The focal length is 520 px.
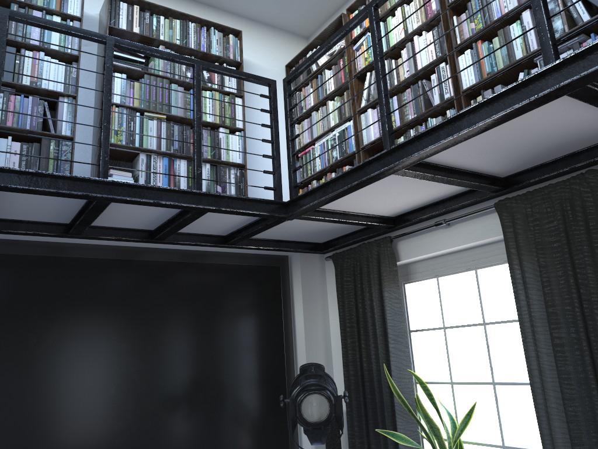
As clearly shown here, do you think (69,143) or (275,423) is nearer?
(69,143)

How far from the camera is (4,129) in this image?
9.93ft

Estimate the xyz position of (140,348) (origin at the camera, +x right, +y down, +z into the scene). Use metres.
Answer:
(-1.06, 0.97, 3.47)

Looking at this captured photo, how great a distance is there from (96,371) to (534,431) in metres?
2.62

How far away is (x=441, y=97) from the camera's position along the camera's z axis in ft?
10.2

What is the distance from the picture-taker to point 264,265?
4.16m

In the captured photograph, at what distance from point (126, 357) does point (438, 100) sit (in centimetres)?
257

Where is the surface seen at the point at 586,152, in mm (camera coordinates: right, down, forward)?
(1410, -249, 2538)

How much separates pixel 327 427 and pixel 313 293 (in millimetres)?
1303

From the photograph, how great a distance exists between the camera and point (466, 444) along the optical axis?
3.17 m

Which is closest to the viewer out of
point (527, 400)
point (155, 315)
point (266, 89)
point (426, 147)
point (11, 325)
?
point (426, 147)

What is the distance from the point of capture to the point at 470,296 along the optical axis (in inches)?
128

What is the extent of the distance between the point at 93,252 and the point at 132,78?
1241 mm

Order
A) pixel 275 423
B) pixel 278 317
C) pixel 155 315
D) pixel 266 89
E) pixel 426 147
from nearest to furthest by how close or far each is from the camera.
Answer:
pixel 426 147
pixel 155 315
pixel 275 423
pixel 278 317
pixel 266 89

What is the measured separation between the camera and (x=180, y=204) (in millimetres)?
2752

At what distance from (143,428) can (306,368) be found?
3.77 feet

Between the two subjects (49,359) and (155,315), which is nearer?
(49,359)

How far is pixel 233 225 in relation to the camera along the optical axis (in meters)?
3.55

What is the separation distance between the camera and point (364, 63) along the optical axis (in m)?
3.75

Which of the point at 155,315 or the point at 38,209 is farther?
the point at 155,315

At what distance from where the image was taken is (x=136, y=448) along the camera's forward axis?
3293 mm

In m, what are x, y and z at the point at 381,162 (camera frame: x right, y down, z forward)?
(0.39, -0.20, 2.49)

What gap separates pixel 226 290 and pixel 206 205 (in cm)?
124
